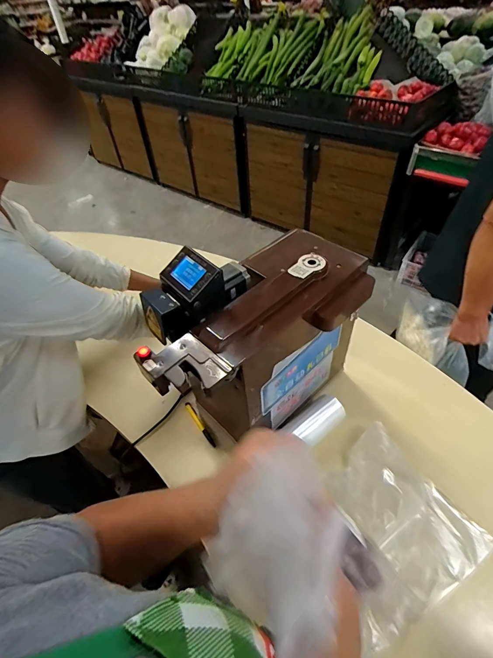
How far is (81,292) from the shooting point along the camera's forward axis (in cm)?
58.5

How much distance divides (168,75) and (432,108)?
1.553 m

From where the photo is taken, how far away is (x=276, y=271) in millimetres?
584

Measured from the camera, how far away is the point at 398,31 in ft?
5.720

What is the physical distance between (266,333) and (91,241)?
1.183 metres

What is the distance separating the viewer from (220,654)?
22.3 centimetres

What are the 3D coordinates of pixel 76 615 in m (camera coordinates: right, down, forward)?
(-0.110, 0.185, 0.218)

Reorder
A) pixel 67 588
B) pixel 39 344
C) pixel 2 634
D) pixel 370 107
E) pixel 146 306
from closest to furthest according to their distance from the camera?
1. pixel 2 634
2. pixel 67 588
3. pixel 146 306
4. pixel 39 344
5. pixel 370 107

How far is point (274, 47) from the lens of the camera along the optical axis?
5.998 feet

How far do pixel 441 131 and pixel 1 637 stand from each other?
6.964 feet

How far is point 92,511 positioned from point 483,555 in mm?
653

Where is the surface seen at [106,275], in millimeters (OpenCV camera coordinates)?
(-355, -136, 859)

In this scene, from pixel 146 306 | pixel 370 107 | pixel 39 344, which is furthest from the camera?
pixel 370 107

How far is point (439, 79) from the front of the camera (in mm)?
1750

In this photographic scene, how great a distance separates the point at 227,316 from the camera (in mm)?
523

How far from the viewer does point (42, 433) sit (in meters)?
0.748

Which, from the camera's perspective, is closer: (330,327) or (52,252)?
(330,327)

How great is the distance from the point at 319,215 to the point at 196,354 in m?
1.827

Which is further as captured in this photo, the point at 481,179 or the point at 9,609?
the point at 481,179

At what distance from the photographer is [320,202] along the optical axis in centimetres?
202.8

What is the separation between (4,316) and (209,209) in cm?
216.6

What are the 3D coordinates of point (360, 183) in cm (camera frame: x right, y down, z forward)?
(61.9, -78.8, 183.6)

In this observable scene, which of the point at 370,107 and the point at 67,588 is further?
the point at 370,107
